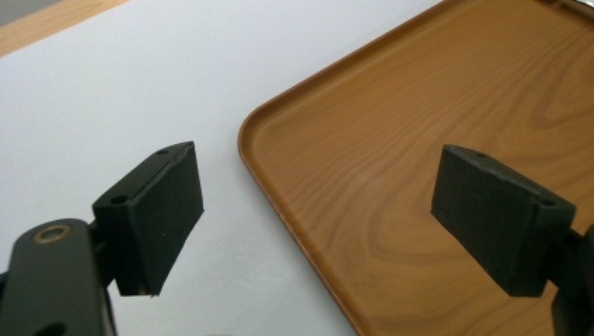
Need depth of the spot at (338, 157) from the camera.
approx. 212 millimetres
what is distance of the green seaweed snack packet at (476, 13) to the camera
There isn't a green seaweed snack packet in this view.
what is distance of the spot at (503, 266) to the camera
approx. 77 millimetres
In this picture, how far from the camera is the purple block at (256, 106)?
I'd need a view that shows the purple block, and this one doesn't.
